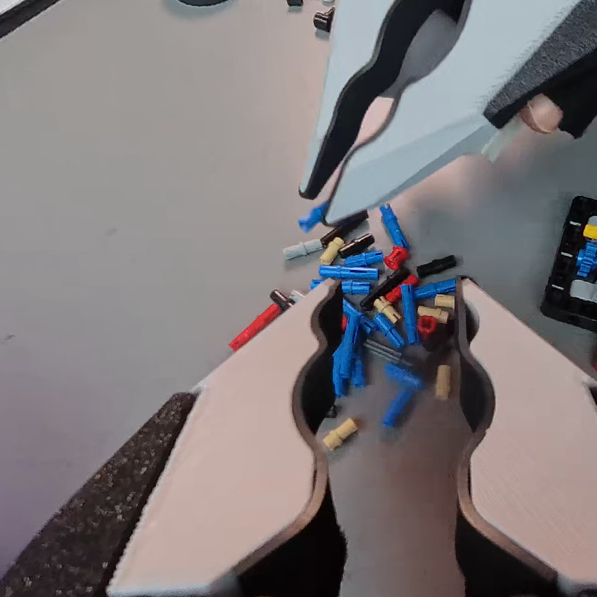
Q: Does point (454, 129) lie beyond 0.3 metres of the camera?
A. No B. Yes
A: A.
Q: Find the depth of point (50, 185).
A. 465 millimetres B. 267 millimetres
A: B.
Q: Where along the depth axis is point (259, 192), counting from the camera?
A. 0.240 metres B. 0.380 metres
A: A.
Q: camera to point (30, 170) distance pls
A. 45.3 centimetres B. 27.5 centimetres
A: B.
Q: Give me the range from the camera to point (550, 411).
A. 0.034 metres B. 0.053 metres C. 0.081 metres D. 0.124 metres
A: C.
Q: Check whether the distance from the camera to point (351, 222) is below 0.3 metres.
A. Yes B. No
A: A.
